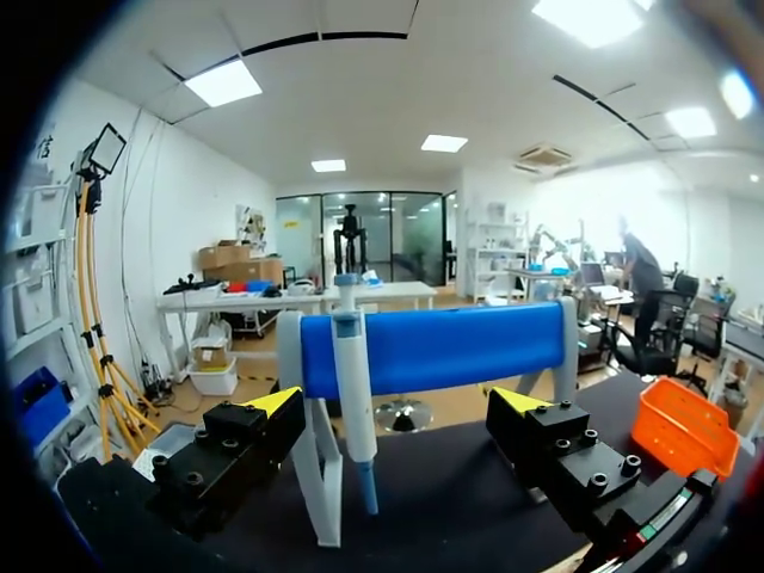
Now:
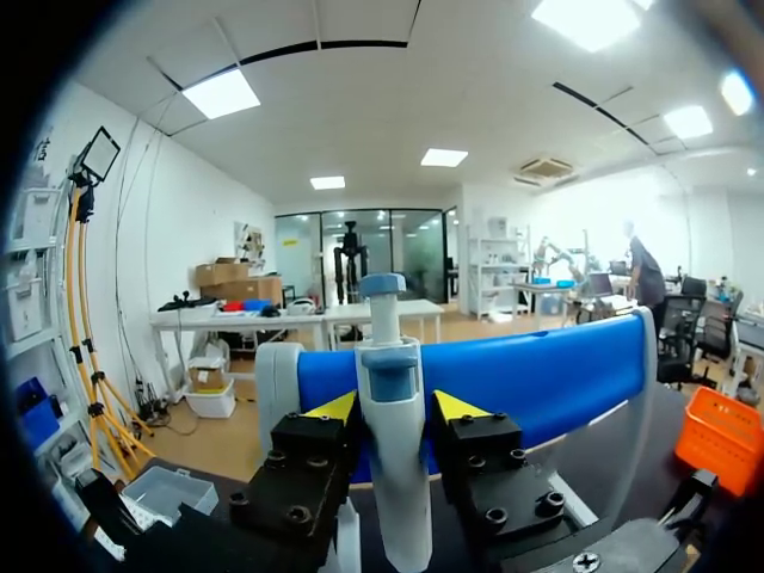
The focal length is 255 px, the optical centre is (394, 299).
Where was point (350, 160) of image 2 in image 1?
[350, 145]
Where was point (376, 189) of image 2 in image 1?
[377, 172]
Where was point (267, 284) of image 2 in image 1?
[269, 266]
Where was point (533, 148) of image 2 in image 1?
[533, 137]
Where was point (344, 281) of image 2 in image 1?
[343, 262]
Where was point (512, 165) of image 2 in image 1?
[512, 152]
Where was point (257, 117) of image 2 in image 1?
[259, 105]
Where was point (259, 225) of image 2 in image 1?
[260, 207]
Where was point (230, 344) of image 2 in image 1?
[233, 324]
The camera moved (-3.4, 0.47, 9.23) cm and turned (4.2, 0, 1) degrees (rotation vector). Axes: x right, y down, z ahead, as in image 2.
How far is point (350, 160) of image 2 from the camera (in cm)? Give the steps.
In image 1: (350, 145)
Lens distortion: too large to triangulate
Depth: about 329.0 cm
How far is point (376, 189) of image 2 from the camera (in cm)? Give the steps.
In image 1: (377, 172)
Lens distortion: too large to triangulate
Depth: about 484.2 cm
